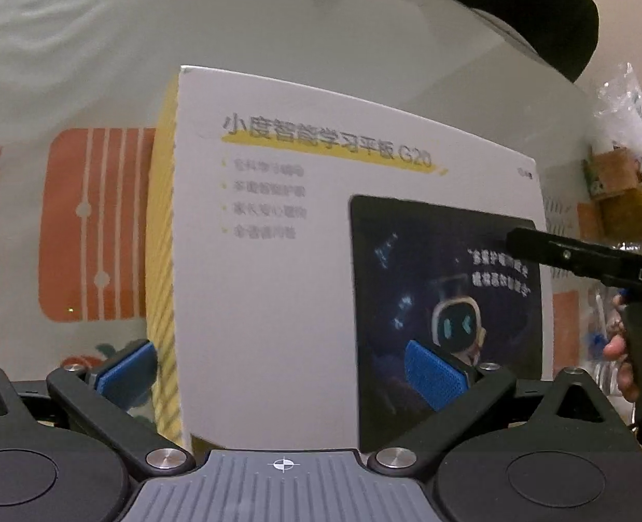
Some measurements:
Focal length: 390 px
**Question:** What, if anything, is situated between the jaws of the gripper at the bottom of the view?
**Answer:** A white box with yellow sides is situated between the gripper's jaws.

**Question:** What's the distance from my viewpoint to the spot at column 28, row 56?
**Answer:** roughly 16.7 cm

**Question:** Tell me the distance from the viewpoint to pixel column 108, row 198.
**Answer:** roughly 19.3 cm

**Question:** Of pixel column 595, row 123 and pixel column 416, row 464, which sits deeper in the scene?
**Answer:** pixel column 595, row 123

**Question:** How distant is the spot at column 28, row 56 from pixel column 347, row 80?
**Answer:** roughly 25.2 cm

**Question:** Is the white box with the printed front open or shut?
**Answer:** It appears shut.

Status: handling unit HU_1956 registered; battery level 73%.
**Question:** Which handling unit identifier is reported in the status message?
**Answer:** The reported handling unit identifier is HU_1956.

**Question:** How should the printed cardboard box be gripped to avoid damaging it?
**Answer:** Gently, by opposite sides, without crushing it.

